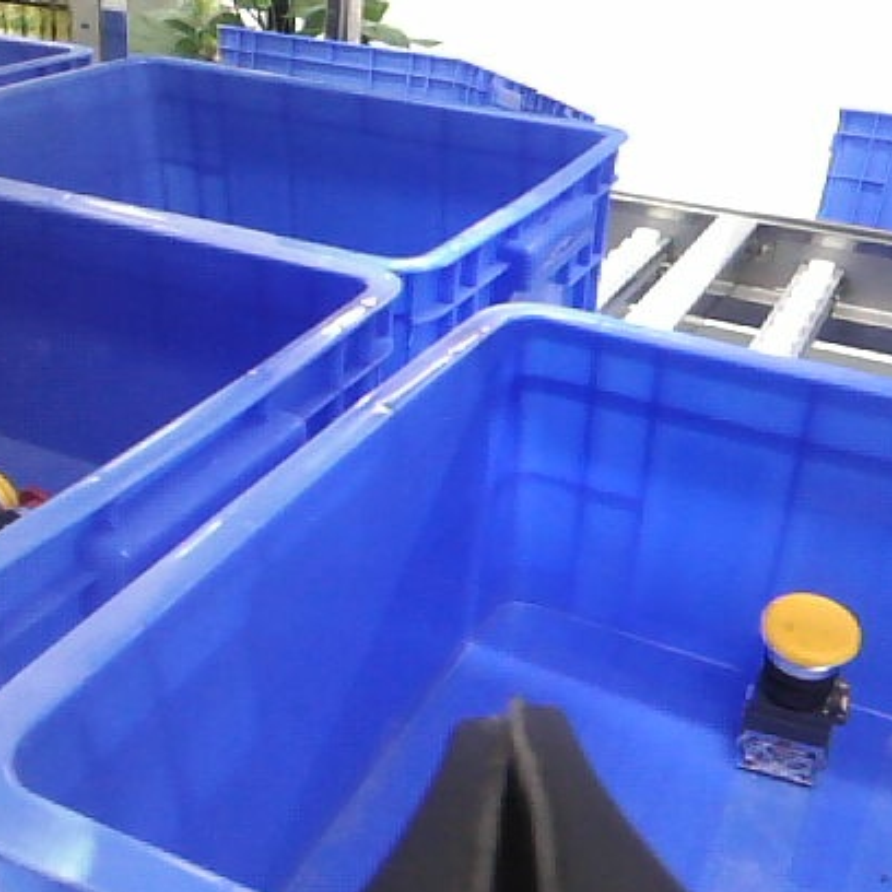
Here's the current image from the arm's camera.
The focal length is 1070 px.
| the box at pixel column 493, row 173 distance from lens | 79.2 centimetres |
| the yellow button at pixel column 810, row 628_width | 3.8 centimetres |
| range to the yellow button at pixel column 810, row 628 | 42.4 centimetres |
